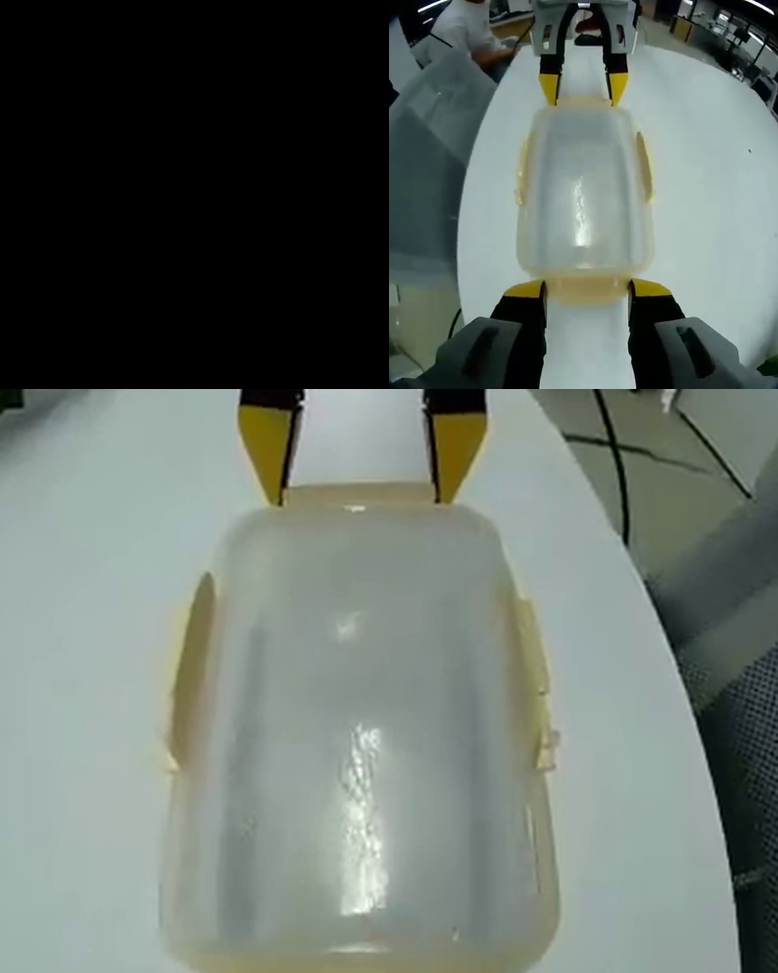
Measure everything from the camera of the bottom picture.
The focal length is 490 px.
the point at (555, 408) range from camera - 1957 millimetres
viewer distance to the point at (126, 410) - 401 millimetres
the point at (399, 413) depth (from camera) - 374 millimetres
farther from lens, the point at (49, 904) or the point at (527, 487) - the point at (527, 487)
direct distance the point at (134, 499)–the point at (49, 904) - 279 millimetres
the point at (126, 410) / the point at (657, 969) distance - 608 millimetres
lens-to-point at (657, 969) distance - 166 millimetres
